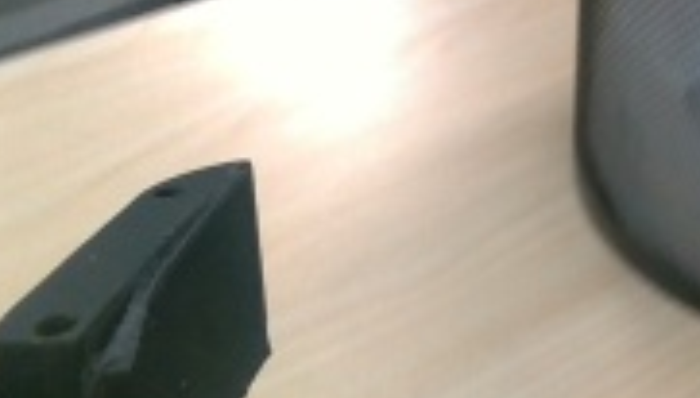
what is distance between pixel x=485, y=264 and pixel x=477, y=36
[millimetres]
157 mm.
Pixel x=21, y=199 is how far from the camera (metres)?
0.392 m.
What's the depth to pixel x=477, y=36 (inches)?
17.5 in.
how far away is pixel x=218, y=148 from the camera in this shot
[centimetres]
40.2 cm.
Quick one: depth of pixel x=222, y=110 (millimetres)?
421 mm.
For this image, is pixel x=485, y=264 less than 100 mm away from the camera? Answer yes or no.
No.
